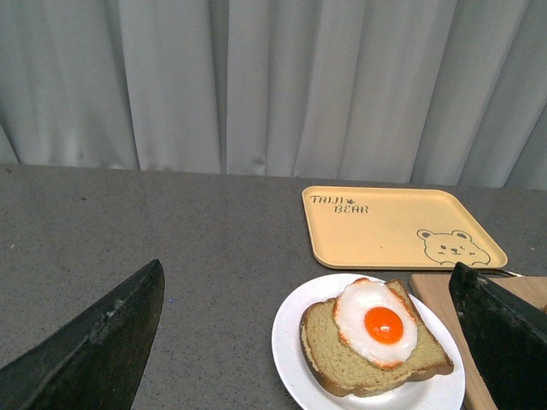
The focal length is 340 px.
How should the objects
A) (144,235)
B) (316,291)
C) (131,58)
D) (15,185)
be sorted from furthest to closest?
(15,185) > (131,58) > (144,235) > (316,291)

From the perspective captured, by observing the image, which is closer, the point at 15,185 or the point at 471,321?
the point at 471,321

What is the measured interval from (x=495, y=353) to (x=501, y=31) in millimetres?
691

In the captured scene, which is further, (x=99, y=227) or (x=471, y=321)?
(x=99, y=227)

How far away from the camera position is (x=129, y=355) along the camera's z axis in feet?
0.259

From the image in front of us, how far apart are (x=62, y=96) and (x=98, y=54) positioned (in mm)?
122

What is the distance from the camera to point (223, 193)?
0.670m

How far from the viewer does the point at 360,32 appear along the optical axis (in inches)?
22.56

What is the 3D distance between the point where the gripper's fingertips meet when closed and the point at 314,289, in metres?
0.337

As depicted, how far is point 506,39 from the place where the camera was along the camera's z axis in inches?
23.05

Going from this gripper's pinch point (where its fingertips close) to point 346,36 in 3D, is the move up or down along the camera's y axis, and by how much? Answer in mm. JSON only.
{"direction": "up", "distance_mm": 312}

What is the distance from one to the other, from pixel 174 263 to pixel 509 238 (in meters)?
0.571

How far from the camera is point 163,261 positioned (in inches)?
19.66

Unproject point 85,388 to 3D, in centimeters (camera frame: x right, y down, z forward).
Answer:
(-3.5, 3.4, 6.4)

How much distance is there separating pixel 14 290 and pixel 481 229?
724 mm

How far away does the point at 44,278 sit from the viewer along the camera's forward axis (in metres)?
0.458

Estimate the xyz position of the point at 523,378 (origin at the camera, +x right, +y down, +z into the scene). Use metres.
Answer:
(0.054, 0.037, 0.073)

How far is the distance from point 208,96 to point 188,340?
0.441 metres

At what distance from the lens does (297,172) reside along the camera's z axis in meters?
0.731

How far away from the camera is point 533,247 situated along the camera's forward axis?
580 millimetres

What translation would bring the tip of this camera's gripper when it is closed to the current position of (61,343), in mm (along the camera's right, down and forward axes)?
(-51, 7, -37)

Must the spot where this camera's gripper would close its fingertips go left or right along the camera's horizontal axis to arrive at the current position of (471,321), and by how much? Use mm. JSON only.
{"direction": "right", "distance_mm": 42}

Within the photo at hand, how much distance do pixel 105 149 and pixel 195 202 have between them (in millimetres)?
249

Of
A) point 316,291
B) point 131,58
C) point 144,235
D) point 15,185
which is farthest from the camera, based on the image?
point 15,185

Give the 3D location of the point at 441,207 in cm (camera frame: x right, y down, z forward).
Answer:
(33.1, -0.6, 66.7)

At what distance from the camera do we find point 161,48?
0.589 metres

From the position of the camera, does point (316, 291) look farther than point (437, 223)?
No
